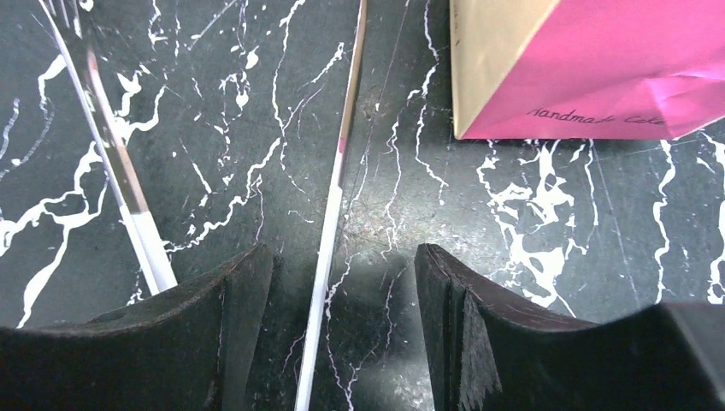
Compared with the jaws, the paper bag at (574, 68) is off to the right.
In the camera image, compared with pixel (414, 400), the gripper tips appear higher.
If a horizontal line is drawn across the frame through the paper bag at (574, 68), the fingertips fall below it.
